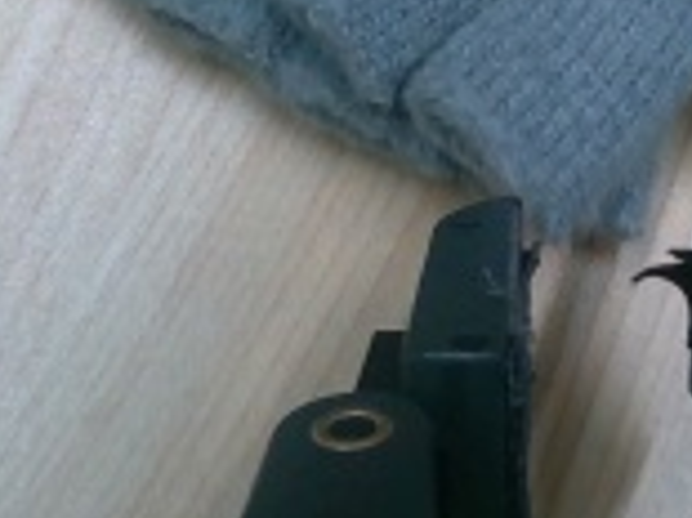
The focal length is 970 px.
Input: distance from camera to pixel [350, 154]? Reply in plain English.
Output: In this image, the depth of pixel [350, 154] is roughly 12.8cm.
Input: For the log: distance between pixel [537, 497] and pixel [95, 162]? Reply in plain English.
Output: Going straight from pixel [537, 497] to pixel [95, 162] covers 6.8cm.
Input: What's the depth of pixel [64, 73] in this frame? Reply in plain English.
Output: The distance between the lens and pixel [64, 73] is 13.2cm.
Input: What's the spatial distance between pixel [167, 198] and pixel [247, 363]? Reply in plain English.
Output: The vector from pixel [167, 198] to pixel [247, 363] has a length of 2.3cm.
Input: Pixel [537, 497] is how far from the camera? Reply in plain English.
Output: The z-distance from the camera to pixel [537, 497] is 11.4cm.
